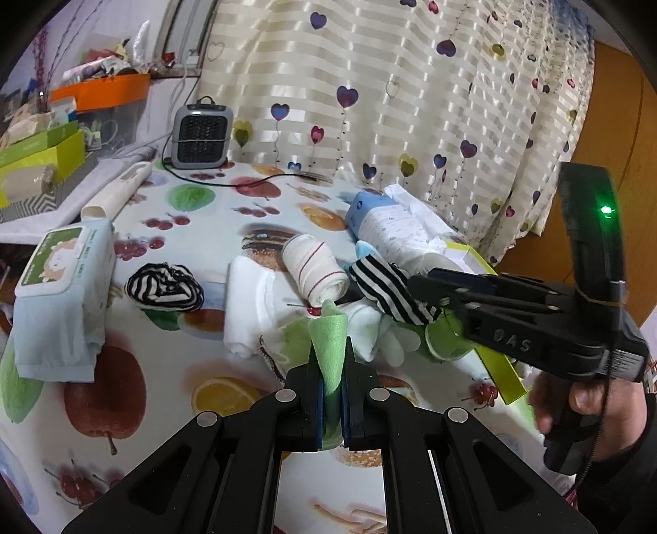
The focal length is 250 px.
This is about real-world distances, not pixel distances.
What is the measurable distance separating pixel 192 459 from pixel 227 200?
0.380 meters

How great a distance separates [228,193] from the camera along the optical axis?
37.8cm

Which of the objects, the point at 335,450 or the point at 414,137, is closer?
the point at 335,450

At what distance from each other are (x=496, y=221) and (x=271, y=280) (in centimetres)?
107.0

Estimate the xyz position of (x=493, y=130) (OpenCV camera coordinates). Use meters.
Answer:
(0.580, -0.523, 0.631)

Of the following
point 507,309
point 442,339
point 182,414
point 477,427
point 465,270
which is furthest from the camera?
point 465,270

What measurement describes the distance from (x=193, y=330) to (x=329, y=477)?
157 mm

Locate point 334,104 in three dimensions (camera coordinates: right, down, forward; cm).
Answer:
(1.9, -46.9, 56.6)

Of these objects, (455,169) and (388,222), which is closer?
(388,222)

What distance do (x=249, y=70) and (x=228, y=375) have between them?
2.093 feet

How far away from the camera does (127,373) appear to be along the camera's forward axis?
0.454 feet

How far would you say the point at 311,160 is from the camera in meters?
0.634

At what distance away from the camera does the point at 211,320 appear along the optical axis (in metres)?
0.203

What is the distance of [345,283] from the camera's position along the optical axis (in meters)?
0.242

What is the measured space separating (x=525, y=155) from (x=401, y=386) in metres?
1.054

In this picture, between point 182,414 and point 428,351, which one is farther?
point 428,351

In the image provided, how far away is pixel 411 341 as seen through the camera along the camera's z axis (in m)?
0.201

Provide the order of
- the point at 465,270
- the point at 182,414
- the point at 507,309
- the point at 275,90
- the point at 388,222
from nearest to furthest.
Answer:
the point at 507,309 < the point at 182,414 < the point at 388,222 < the point at 465,270 < the point at 275,90

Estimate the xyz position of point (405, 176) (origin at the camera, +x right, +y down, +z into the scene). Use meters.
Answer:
(0.249, -0.331, 0.743)

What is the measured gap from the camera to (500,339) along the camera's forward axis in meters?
0.097

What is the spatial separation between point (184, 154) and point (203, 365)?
1.354 feet

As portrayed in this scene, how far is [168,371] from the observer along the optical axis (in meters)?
0.156

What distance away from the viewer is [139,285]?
0.176 meters
